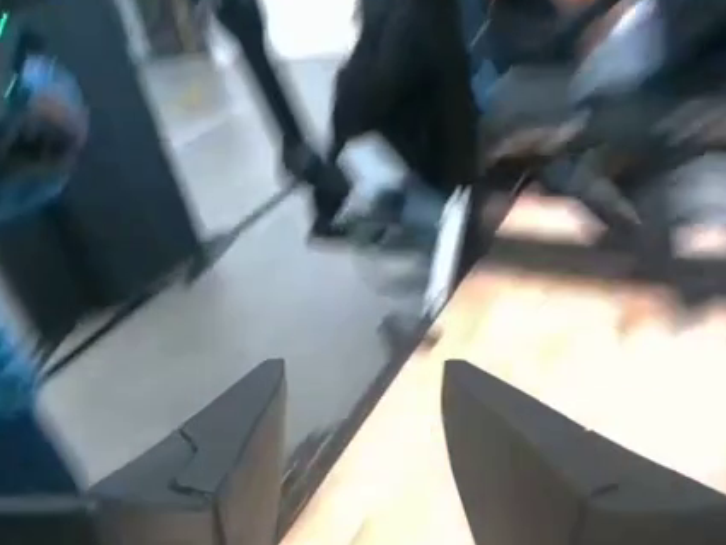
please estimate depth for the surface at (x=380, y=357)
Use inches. ~26 in
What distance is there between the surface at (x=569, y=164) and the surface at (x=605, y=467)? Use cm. ~20 cm
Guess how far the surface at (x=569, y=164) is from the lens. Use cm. ~24 cm
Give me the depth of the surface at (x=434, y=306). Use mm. ~730 mm
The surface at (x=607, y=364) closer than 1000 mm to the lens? yes
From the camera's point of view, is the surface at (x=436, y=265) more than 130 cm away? no
